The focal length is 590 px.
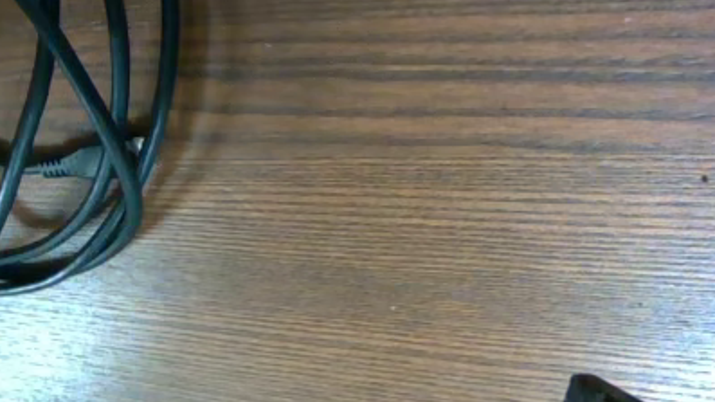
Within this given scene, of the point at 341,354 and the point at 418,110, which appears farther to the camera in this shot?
the point at 341,354

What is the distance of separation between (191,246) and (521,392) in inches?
4.68

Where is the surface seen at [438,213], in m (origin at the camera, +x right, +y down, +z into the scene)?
(0.024, 0.004, 0.184)

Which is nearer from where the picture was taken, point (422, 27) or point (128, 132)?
point (422, 27)

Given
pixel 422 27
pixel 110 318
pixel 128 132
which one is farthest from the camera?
pixel 110 318

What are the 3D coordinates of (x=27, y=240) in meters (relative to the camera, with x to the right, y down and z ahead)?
(-0.131, 0.016, 0.217)

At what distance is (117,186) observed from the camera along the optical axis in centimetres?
20.3

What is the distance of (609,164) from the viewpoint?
0.172m

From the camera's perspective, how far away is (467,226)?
183 mm

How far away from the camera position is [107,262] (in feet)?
0.695

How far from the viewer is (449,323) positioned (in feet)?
0.629

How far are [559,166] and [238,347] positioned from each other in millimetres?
122

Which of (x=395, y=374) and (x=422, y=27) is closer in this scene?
(x=422, y=27)

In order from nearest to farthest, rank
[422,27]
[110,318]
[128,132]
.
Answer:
[422,27], [128,132], [110,318]

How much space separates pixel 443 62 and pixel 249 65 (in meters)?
0.060

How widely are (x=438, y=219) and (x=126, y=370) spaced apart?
0.136 metres

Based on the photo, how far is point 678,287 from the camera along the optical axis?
177 millimetres

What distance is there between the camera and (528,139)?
0.572ft

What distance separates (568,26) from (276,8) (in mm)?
83

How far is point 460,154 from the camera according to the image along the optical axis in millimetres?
179

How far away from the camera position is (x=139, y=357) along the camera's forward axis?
21.9 cm

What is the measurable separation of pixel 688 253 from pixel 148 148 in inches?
6.44

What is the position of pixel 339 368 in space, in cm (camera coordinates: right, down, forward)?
(-0.7, 5.8, 20.3)
